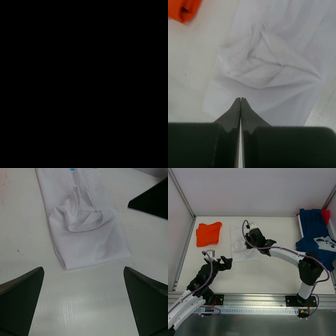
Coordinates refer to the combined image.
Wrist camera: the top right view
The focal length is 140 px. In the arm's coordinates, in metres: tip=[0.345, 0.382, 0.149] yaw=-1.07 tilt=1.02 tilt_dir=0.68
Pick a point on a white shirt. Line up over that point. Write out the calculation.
White shirt: at (293, 31)
Going straight down, the gripper lands at: (259, 101)
Offset right in the picture ≈ 0.074 m
Offset up in the picture ≈ 0.141 m
Picture right, in the arm's axes = (cos(yaw), sin(yaw)) = (cos(-1.07), sin(-1.07)) = (0.480, -0.877)
Picture up, in the arm's axes = (-sin(yaw), cos(yaw)) = (0.877, 0.480)
Move = offset right × picture right + offset up × picture up = 0.074 × (0.480, -0.877) + 0.141 × (0.877, 0.480) = (0.159, 0.003) m
New position = tip + move = (0.345, 0.382) + (0.159, 0.003) = (0.504, 0.385) m
Distance to move = √(0.159² + 0.003²) = 0.159 m
Lined up before the move (within 0.02 m)? 0.159 ≥ 0.02, so no
